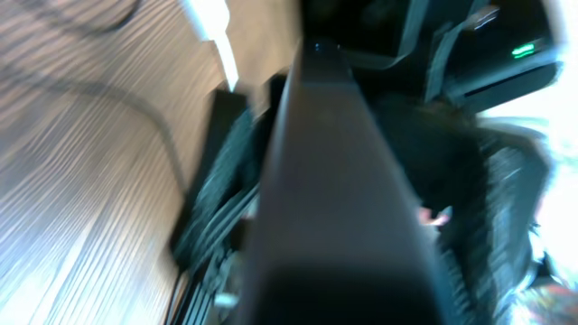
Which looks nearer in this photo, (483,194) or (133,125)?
(483,194)

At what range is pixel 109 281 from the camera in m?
0.315

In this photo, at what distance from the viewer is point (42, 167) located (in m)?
0.247

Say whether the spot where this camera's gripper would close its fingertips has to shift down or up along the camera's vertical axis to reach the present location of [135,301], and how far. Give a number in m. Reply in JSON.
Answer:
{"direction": "down", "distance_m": 0.132}

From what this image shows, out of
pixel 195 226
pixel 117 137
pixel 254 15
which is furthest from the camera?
pixel 254 15

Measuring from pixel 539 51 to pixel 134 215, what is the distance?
1.276ft

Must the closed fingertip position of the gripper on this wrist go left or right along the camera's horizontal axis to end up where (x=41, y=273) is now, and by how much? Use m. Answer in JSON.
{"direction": "left", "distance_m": 0.212}

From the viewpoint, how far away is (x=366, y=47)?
0.378ft

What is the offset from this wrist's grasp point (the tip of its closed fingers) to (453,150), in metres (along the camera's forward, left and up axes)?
(0.020, -0.066, 0.039)

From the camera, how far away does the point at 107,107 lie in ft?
1.007

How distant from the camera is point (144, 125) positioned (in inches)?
14.02

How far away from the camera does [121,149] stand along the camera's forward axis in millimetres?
325

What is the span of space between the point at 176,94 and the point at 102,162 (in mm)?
150

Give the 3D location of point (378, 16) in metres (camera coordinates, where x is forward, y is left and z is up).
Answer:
(0.107, -0.033, 0.054)

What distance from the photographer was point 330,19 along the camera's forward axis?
114mm

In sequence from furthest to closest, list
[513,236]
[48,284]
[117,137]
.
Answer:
[117,137] > [48,284] > [513,236]

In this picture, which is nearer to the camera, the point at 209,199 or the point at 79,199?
the point at 209,199

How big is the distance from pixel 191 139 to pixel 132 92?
0.410ft

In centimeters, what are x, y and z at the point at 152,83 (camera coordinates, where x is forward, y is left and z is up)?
(36.8, 17.3, 10.0)

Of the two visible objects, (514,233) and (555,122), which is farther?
(555,122)

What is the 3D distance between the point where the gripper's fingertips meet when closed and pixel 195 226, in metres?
0.037

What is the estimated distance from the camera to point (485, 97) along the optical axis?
18.3 centimetres

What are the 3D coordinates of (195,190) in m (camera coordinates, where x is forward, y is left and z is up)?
(0.106, 0.034, -0.010)

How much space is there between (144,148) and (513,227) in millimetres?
367

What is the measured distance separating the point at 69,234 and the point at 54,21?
7.52 inches

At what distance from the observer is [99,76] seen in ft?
0.973

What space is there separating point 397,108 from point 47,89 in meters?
0.287
